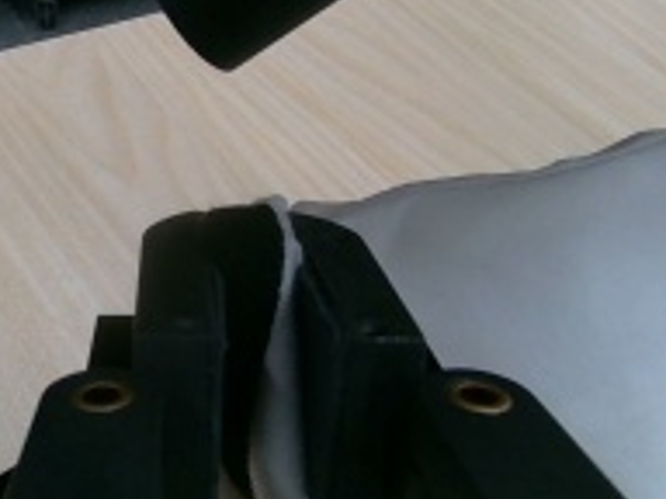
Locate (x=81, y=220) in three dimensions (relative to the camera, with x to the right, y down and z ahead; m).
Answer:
(-0.081, -0.009, 0.233)

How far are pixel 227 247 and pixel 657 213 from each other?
0.224 ft

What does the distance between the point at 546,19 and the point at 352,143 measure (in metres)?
0.147

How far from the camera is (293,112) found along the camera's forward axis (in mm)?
291

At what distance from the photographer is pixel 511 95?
13.03 inches

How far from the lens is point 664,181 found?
0.431 ft

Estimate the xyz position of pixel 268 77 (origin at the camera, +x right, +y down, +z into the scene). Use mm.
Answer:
(-26, -69, 302)

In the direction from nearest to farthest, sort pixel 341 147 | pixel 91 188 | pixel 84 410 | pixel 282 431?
pixel 84 410
pixel 282 431
pixel 91 188
pixel 341 147

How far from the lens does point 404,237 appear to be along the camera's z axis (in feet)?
0.364

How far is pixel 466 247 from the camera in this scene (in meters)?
0.112

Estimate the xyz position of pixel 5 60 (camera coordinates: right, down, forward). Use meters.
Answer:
(-0.126, -0.074, 0.272)

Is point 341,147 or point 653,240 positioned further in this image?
point 341,147

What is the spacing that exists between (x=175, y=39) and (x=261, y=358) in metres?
0.242

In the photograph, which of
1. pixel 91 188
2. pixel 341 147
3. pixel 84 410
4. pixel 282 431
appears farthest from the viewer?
pixel 341 147

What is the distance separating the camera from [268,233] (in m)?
0.098

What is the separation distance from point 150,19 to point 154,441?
279 millimetres

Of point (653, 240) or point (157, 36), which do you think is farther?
point (157, 36)

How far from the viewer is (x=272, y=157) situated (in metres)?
0.272

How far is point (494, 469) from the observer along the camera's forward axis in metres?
0.066

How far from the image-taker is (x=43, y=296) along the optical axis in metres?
0.212

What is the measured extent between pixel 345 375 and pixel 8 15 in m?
1.276

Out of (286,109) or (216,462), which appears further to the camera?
(286,109)
